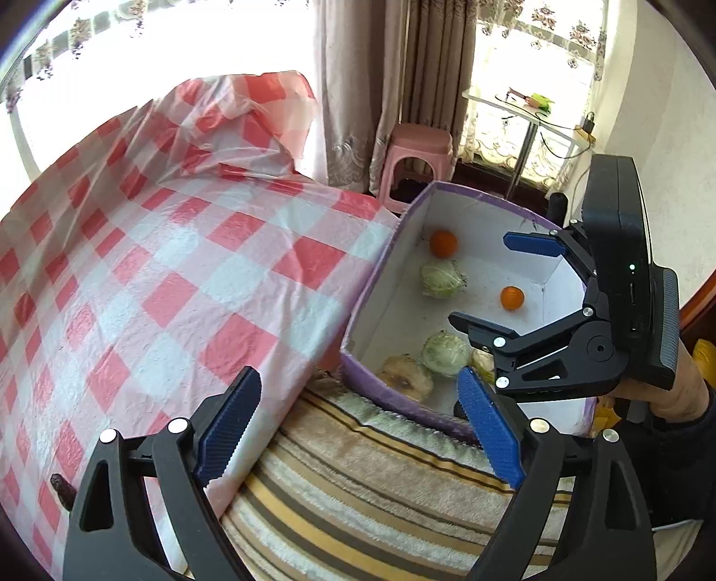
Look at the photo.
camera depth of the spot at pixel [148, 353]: 20.2 centimetres
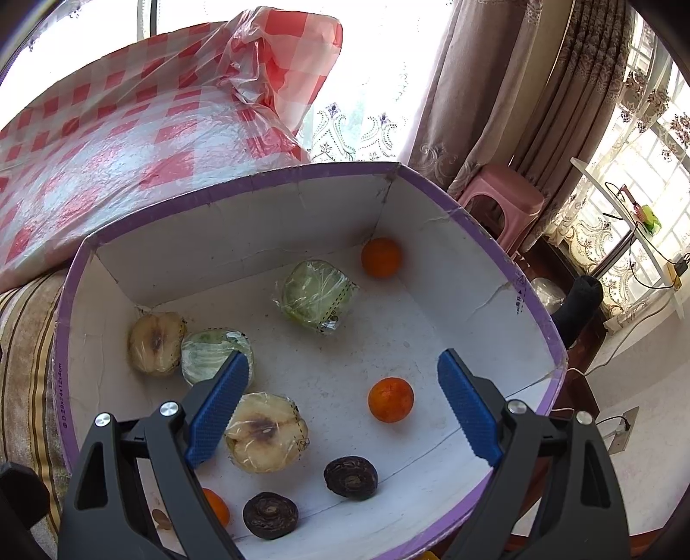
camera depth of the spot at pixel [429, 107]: 78.4 centimetres
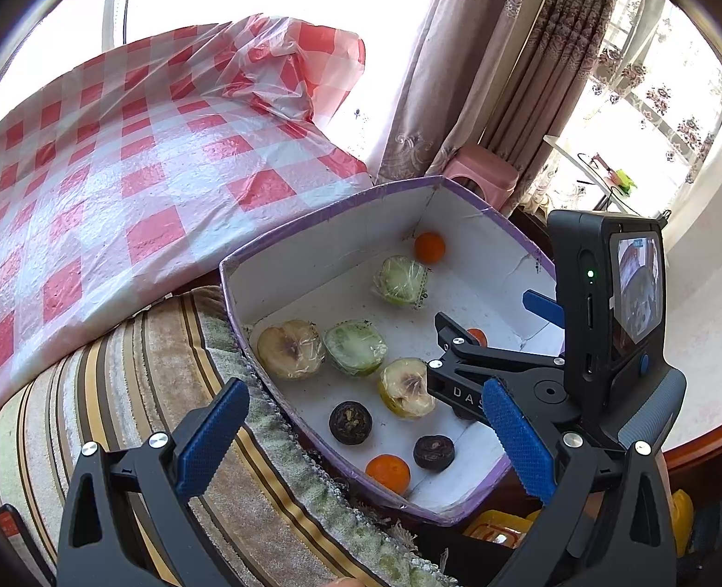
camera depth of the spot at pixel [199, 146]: 28.8 centimetres
